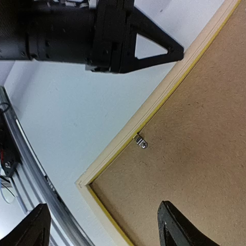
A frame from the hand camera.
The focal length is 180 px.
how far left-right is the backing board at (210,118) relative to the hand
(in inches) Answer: right by 4.5
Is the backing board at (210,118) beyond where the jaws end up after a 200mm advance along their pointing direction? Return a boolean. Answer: false
